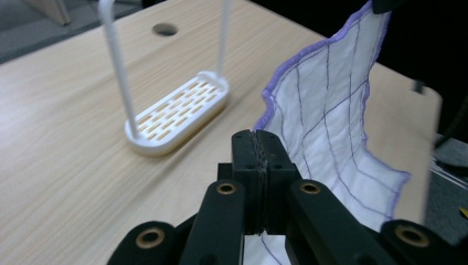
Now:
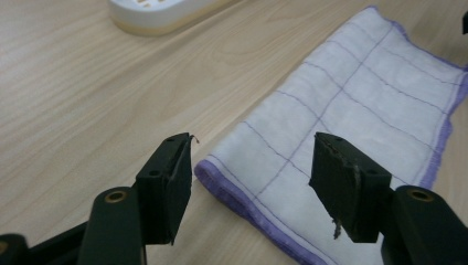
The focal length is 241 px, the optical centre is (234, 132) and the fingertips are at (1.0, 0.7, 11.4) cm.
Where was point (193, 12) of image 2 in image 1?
[186, 134]
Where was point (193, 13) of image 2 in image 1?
[186, 135]
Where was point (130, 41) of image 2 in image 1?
[145, 162]
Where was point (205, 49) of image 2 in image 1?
[197, 162]
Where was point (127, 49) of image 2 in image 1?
[143, 169]
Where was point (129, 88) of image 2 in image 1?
[147, 203]
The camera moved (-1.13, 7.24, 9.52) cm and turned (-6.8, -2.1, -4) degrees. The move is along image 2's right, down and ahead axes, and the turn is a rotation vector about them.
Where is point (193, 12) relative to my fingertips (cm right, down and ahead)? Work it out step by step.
In image 1: (186, 134)
Lens distortion: small
Without the rotation = (186, 134) rotated by (6.8, 2.1, 4) degrees = (196, 102)
Shift in y = 102 − 12 = 90 px
Pixels from centre = 102 − 132 = -30 px
Depth = (focal length × move down − pixels from centre × move ahead) ÷ shift = (241 × 7.24 − (-30) × 9.52) ÷ 90 = (1744.84 − (-285.6)) ÷ 90 = 2030.44 ÷ 90 = 22.6 cm
Right of the camera ≈ -3.8 cm
Down from the camera ≈ -11.4 cm
From the fingertips = (right, down, depth) − fingertips = (-3.8, -11.4, 22.6) − (1.0, 0.7, 11.4) = (-4.8, -12.1, 11.2) cm
Between the fingers? no
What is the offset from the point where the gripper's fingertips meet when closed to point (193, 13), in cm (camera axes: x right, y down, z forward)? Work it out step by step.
In image 1: (186, 135)
Lens distortion: small
Without the rotation = (186, 135) rotated by (6.8, 2.1, 4) degrees = (196, 103)
Shift in y = 103 − 13 = 90 px
Pixels from centre = 103 − 132 = -29 px
Depth = (focal length × move down − pixels from centre × move ahead) ÷ shift = (241 × 7.24 − (-29) × 9.52) ÷ 90 = (1744.84 − (-276.08)) ÷ 90 = 2020.92 ÷ 90 = 22.5 cm
Right of the camera = (x − centre x) × depth ÷ focal length = (193 − 234) × 22.5 ÷ 241 = -3.8 cm
Down from the camera = (y − centre y) × depth ÷ focal length = (13 − 132) × 22.5 ÷ 241 = -11.1 cm
From the fingertips = (right, down, depth) − fingertips = (-3.8, -11.1, 22.5) − (1.0, 0.7, 11.4) = (-4.8, -11.8, 11.1) cm
Between the fingers? no
